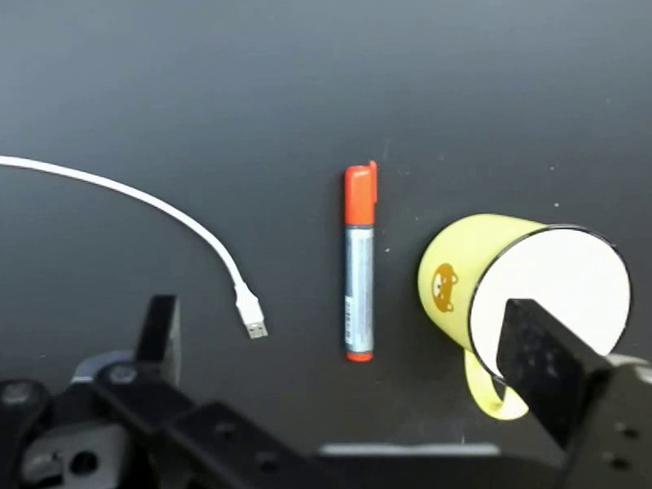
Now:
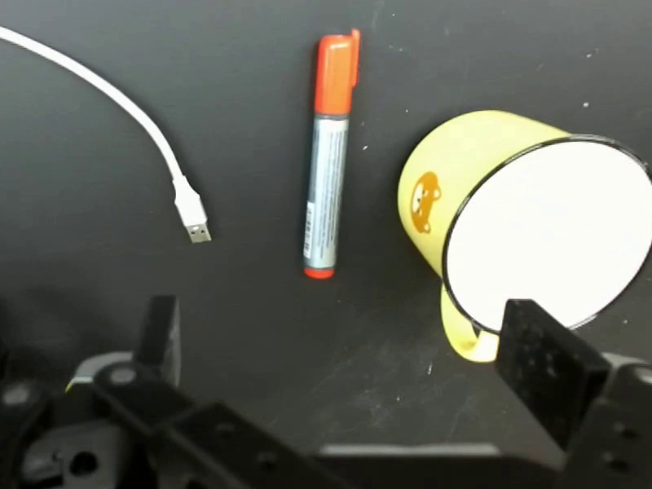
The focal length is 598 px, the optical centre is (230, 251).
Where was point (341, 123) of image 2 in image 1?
[367, 231]
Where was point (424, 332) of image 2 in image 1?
[454, 406]
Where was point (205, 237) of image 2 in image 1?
[262, 333]
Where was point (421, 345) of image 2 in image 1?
[453, 418]
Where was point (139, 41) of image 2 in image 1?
[206, 180]
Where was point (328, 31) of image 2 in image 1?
[352, 163]
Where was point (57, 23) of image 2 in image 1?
[143, 171]
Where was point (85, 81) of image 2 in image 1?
[164, 213]
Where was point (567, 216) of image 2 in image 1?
[561, 287]
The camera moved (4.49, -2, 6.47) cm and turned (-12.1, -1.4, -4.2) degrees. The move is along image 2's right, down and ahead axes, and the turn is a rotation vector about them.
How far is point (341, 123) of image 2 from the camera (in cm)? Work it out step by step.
In image 1: (367, 231)
Lens distortion: small
Without the rotation = (367, 231) rotated by (12.1, 1.4, 4.2) degrees = (393, 112)
Parallax in x = 393 - 341 = 52 px
Pixels from centre = 393 - 230 = 163 px
Depth = (focal length * move right - pixels from centre * move ahead) / parallax = (598 * 4.49 - 163 * 6.47) / 52 = (2685.02 - 1054.61) / 52 = 1630.41 / 52 = 31.4 cm
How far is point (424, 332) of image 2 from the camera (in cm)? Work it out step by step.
In image 1: (454, 406)
Lens distortion: small
Without the rotation = (454, 406) rotated by (12.1, 1.4, 4.2) degrees = (456, 293)
Parallax in y = 293 - 332 = -39 px
Pixels from centre = 293 - 251 = 42 px
Depth = (focal length * move down - pixels from centre * move ahead) / parallax = (598 * (-2) - 42 * 6.47) / (-39) = (-1196 - 271.74) / (-39) = -1467.74 / (-39) = 37.6 cm
